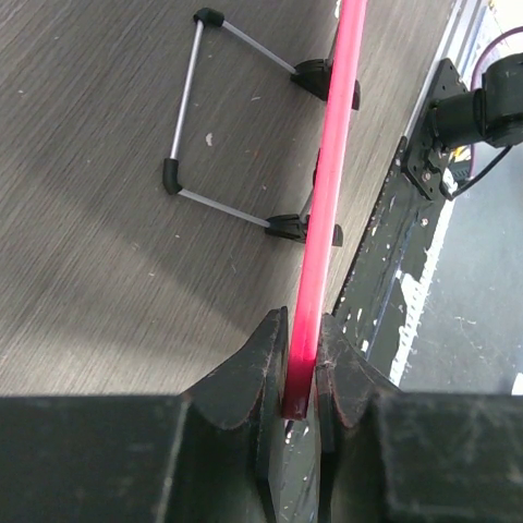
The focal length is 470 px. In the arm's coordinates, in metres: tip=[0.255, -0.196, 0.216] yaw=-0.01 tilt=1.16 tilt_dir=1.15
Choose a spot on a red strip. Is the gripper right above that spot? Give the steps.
Red strip: at (309, 302)
Where the gripper would land: (83, 321)
Error right in the image ≈ -0.026 m (measured parallel to the ground, though from here the point appears right of the landing spot)
Error up in the image ≈ 0.005 m
Image right, in the arm's axes = (cos(yaw), sin(yaw)) = (cos(-0.01), sin(-0.01)) = (1.000, -0.010)
Image up, in the arm's axes = (-sin(yaw), cos(yaw)) = (0.010, 1.000)
Move = error right * image right + error up * image up = -0.026 * (1.000, -0.010) + 0.005 * (0.010, 1.000) = (-0.026, 0.005) m
New position = tip + move = (0.255, -0.196) + (-0.026, 0.005) = (0.229, -0.191) m
Distance to move = sqrt((-0.026)^2 + 0.005^2) = 0.026 m
Lined up (within 0.02 m)? 0.026 >= 0.02, so no
